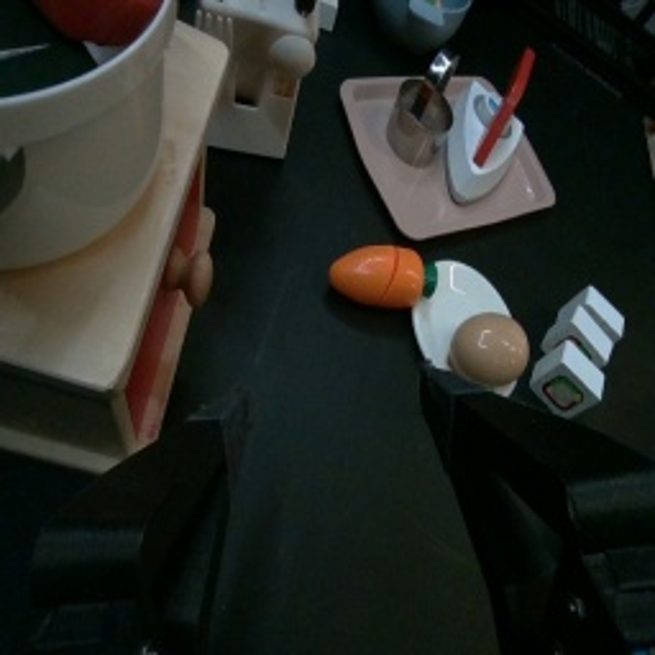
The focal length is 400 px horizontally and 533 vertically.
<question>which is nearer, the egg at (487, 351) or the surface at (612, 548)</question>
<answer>The surface at (612, 548)</answer>
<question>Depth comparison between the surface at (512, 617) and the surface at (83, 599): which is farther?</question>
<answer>The surface at (512, 617)</answer>
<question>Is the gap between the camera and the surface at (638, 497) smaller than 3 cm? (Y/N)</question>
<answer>N</answer>
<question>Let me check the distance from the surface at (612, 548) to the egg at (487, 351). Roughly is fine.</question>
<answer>21 cm</answer>
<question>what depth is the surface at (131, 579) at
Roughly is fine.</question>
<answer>7 cm</answer>
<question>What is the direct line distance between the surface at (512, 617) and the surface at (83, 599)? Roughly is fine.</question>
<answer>10 cm</answer>
